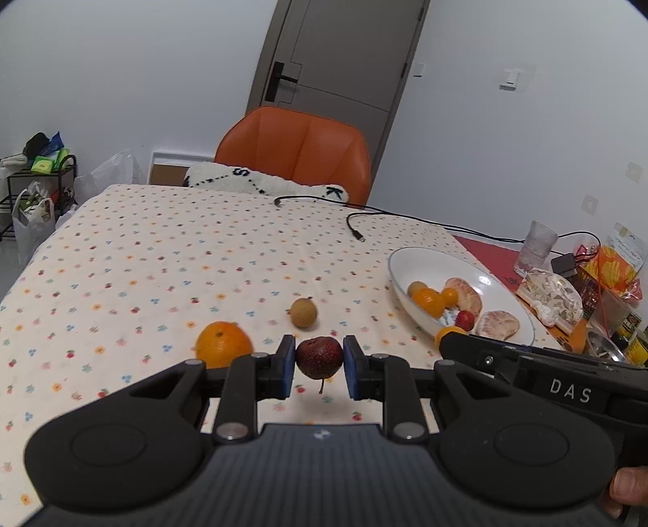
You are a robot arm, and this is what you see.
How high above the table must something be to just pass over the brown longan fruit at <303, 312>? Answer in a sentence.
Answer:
It reaches 0.022 m.
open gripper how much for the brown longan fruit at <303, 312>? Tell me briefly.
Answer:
Looks like 0.024 m.
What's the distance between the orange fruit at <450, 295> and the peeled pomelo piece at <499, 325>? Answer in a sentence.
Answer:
They're about 0.073 m apart.
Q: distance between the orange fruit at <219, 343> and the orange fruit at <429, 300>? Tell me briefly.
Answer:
Straight line: 0.206 m.
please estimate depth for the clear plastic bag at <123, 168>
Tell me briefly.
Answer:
Looks like 1.179 m.
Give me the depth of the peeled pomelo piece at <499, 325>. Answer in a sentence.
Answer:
It's roughly 0.307 m from the lens.
